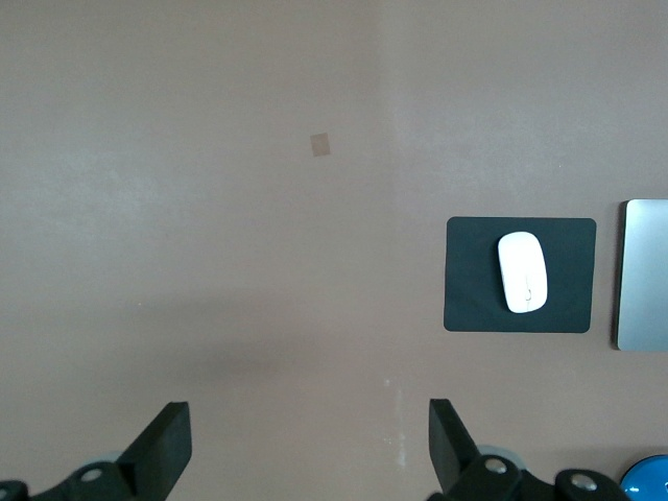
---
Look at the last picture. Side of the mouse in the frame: right.
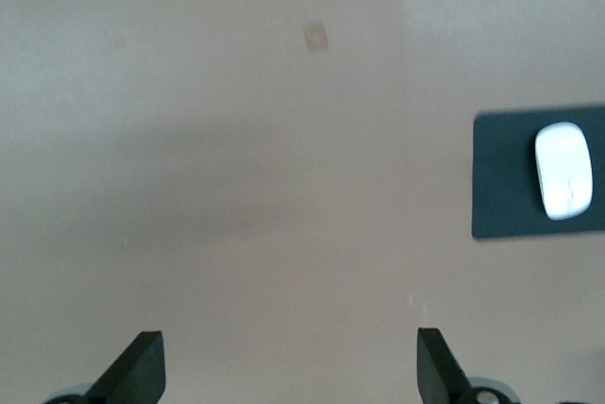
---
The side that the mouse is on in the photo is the right.
